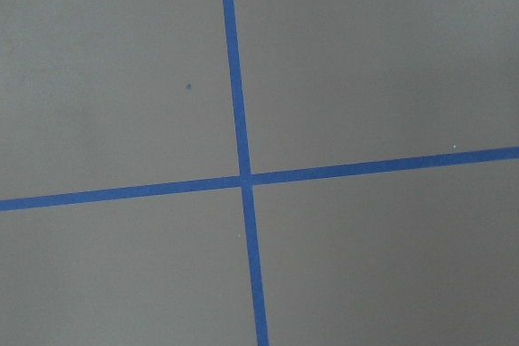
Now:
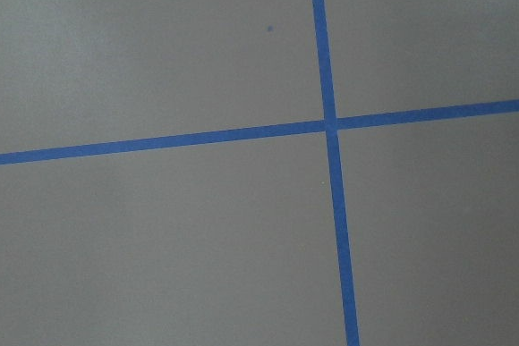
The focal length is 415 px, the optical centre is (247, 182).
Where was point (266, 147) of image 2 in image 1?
[183, 202]
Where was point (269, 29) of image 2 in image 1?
[186, 86]
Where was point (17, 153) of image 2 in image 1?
out of view
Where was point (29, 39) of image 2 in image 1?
out of view
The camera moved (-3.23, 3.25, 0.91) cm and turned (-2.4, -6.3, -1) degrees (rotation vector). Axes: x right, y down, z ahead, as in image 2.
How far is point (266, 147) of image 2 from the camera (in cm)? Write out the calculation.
In image 1: (183, 202)
Lens distortion: small
Corrected for the turn = (183, 202) rotated by (2.4, 6.3, 1) degrees = (229, 184)
Parallax in x = 229 − 266 = -37 px
Pixels from centre = 229 − 247 = -18 px
Depth = (focal length × move right − pixels from centre × move ahead) / parallax = (415 × (-3.23) − (-18) × 0.91) / (-37) = (-1340.45 − (-16.38)) / (-37) = -1324.07 / (-37) = 35.8 cm
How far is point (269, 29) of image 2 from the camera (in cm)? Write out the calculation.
In image 1: (186, 86)
Lens distortion: small
Corrected for the turn = (186, 86) rotated by (2.4, 6.3, 1) degrees = (233, 68)
Parallax in y = 68 − 29 = 39 px
Pixels from centre = 68 − 182 = -114 px
Depth = (focal length × move down − pixels from centre × move ahead) / parallax = (415 × 3.25 − (-114) × 0.91) / 39 = (1348.75 − (-103.74)) / 39 = 1452.49 / 39 = 37.2 cm
